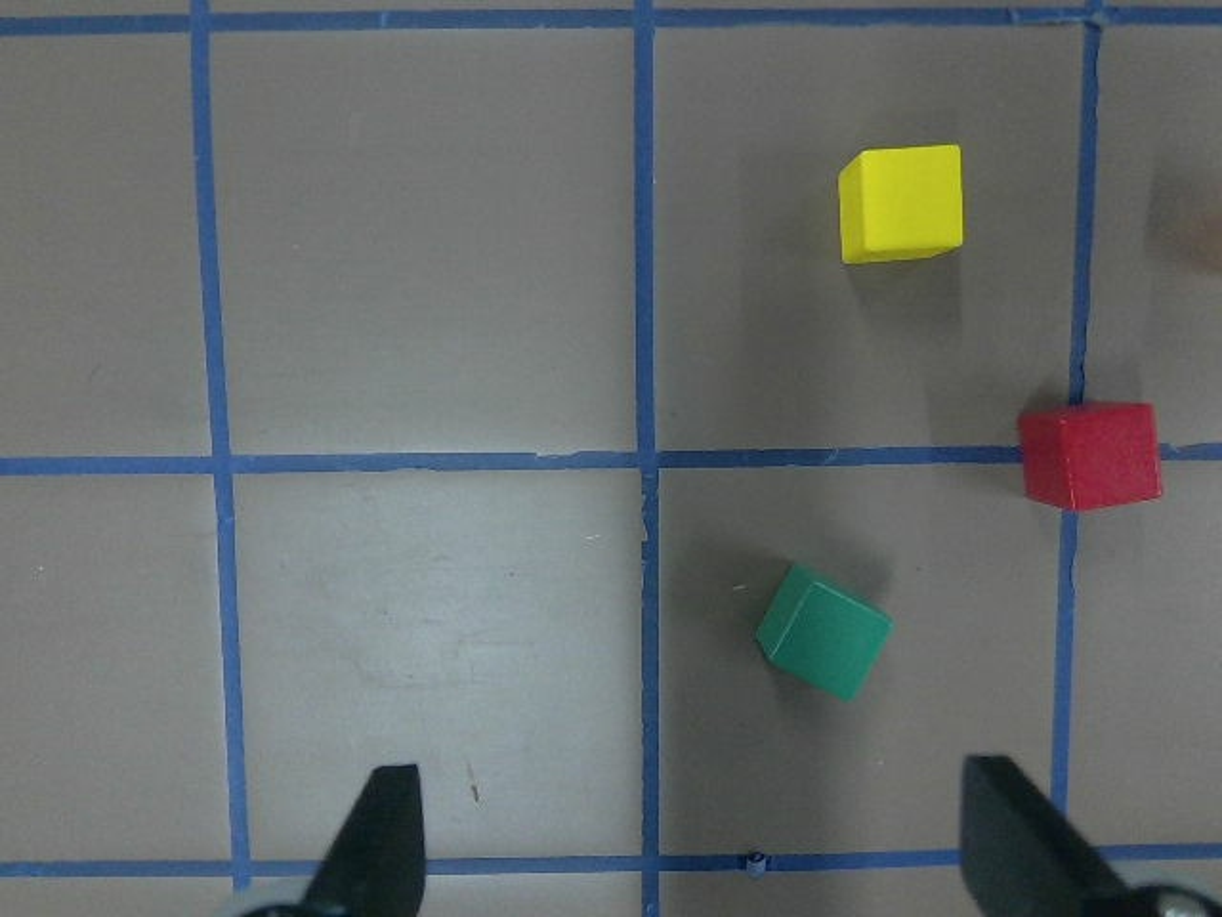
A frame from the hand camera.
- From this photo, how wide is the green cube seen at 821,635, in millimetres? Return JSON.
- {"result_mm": 60}
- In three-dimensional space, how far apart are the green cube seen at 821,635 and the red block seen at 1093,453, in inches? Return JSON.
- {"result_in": 6.5}
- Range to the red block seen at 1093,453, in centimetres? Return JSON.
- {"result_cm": 45.1}
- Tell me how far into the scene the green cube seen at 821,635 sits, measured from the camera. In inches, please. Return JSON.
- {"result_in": 18.1}
